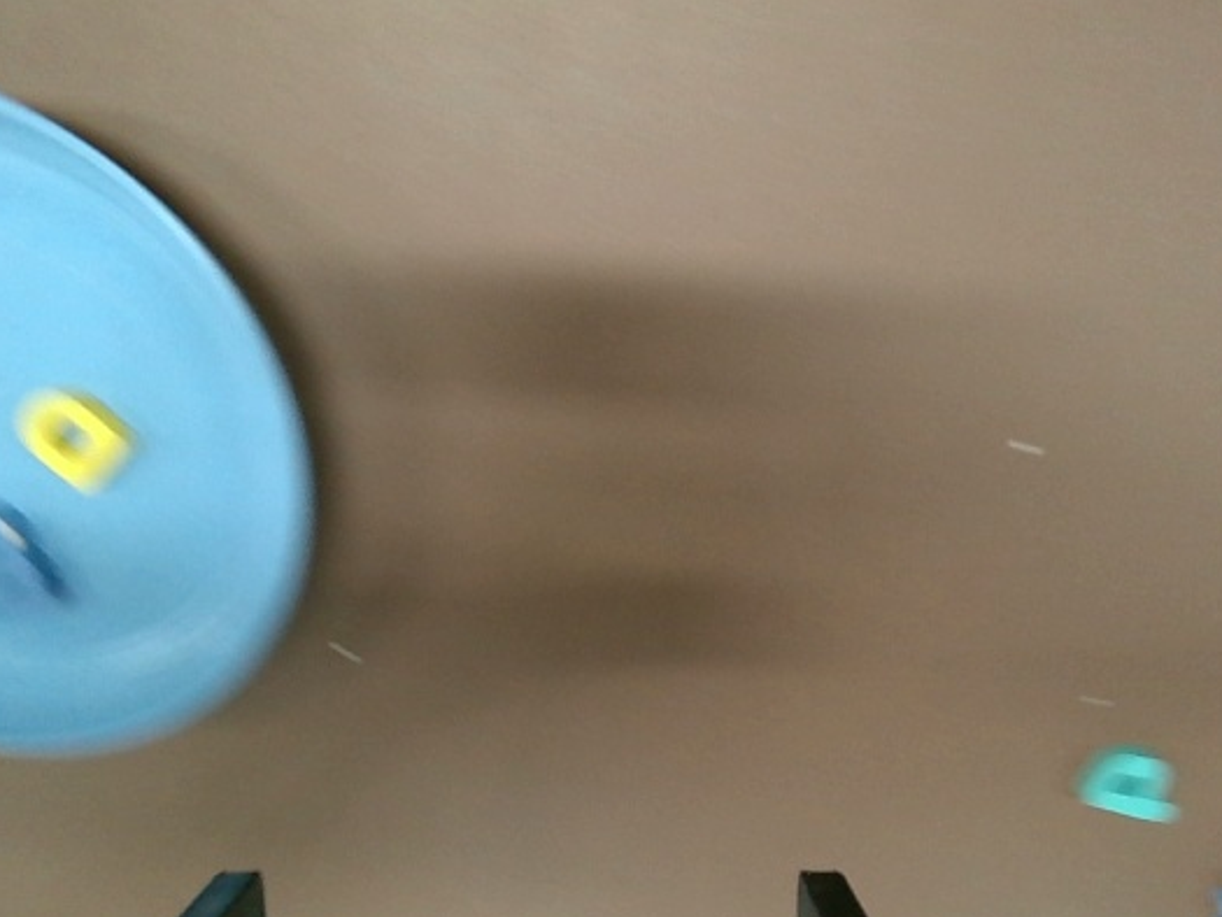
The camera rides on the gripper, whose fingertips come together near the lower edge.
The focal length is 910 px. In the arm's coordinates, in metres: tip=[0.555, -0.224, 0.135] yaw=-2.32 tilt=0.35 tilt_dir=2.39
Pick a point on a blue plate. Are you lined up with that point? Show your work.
Blue plate: at (29, 610)
Spot straight below the gripper: (558, 553)
Gap right in the image ≈ -0.175 m
Gap up in the image ≈ -0.013 m
Image right, in the arm's axes = (cos(yaw), sin(yaw)) = (cos(-2.32), sin(-2.32)) = (-0.681, -0.732)
Image up, in the arm's axes = (-sin(yaw), cos(yaw)) = (0.732, -0.681)
Move = gap right × image right + gap up × image up = -0.175 × (-0.681, -0.732) + (-0.013) × (0.732, -0.681) = (0.110, 0.137) m
New position = tip + move = (0.555, -0.224) + (0.110, 0.137) = (0.665, -0.087) m
Distance to move = √(0.110² + 0.137²) = 0.176 m
Lined up (within 0.02 m)? 0.176 ≥ 0.02, so no
